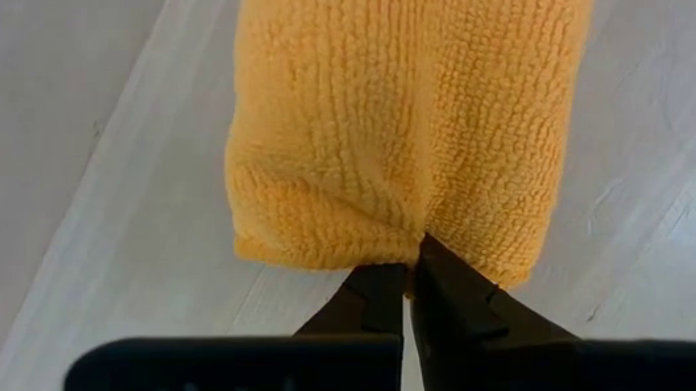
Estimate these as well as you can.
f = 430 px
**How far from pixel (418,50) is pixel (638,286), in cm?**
Straight line: 8.8 centimetres.

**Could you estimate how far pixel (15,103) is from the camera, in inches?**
Depth: 3.5 inches.

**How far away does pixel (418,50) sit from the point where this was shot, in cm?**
I'd estimate 9.0 centimetres.

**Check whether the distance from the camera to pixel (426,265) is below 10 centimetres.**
yes

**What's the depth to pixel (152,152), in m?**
Roughly 0.093 metres.

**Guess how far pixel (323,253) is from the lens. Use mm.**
Roughly 93 millimetres.

